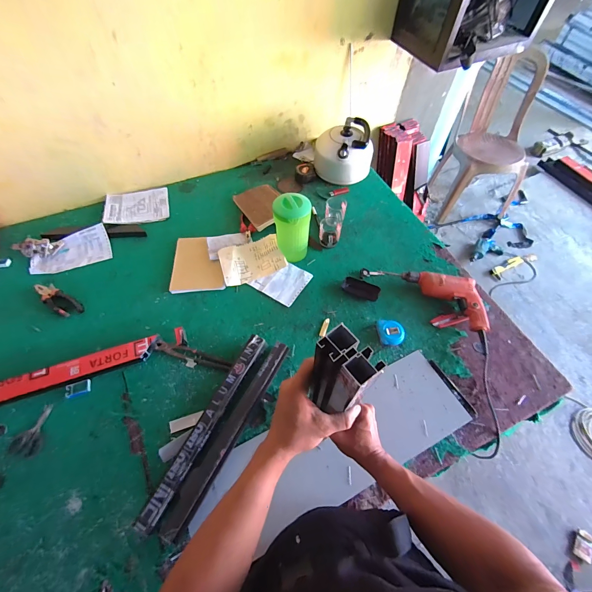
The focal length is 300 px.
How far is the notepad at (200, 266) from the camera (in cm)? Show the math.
Opposite edges: (197, 237), (197, 291)
True size across the line of sight ~ 17.2 cm
Size in the image = 291 - 237 = 54 px
Distance = focal length * true size / size in the image = 300 * 17.2 / 54 = 95.6 cm
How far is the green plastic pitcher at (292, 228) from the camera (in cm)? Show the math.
Opposite edges: (292, 192), (292, 263)
True size across the line of sight ~ 21.6 cm
Size in the image = 263 - 192 = 71 px
Distance = focal length * true size / size in the image = 300 * 21.6 / 71 = 91.3 cm
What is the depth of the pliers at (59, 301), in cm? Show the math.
Opposite edges: (34, 285), (81, 313)
True size across the line of sight ~ 16.1 cm
Size in the image = sqrt((81 - 34)**2 + (313 - 285)**2) = 55 px
Distance = focal length * true size / size in the image = 300 * 16.1 / 55 = 87.8 cm
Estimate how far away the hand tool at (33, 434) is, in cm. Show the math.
Opposite edges: (53, 406), (8, 451)
True size across the line of sight ~ 14.9 cm
Size in the image = sqrt((53 - 8)**2 + (451 - 406)**2) = 64 px
Distance = focal length * true size / size in the image = 300 * 14.9 / 64 = 69.8 cm
